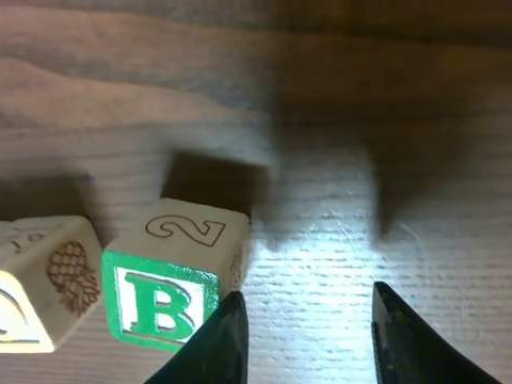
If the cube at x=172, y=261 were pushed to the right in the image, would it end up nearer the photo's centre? Yes.
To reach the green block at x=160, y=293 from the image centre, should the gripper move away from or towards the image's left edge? Towards.
